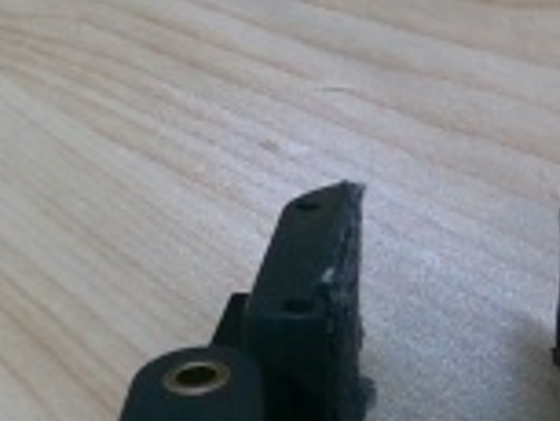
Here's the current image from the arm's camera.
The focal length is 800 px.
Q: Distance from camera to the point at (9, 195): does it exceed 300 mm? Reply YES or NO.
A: NO
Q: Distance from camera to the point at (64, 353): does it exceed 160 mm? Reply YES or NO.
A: NO
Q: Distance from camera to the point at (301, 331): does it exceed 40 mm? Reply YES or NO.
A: YES
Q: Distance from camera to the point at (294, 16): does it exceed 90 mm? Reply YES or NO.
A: YES
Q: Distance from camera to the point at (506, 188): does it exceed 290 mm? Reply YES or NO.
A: NO
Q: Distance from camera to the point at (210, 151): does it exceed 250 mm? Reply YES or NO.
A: NO
